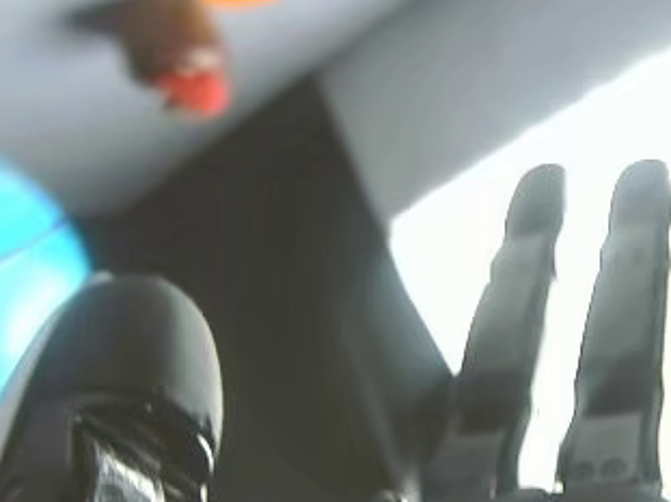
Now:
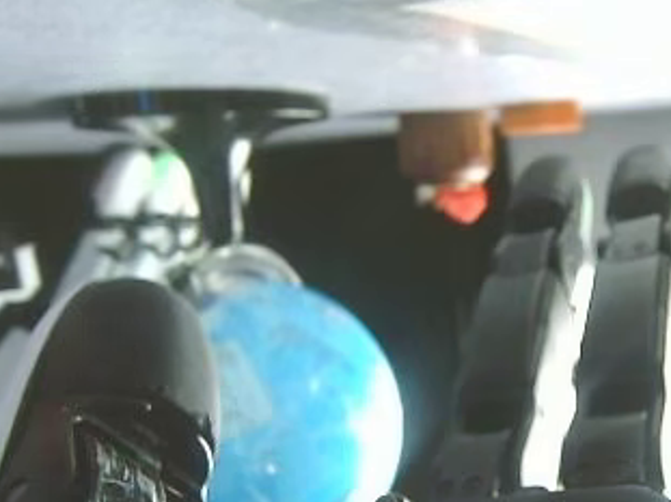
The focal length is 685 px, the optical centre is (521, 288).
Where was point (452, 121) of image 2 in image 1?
[157, 1]
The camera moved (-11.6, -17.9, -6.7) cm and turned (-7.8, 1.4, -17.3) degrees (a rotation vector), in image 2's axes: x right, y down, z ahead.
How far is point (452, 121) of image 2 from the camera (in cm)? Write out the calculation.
Same point in image 1: (157, 1)
Lens distortion: too large to triangulate
Depth by eye ≈ 43.5 cm
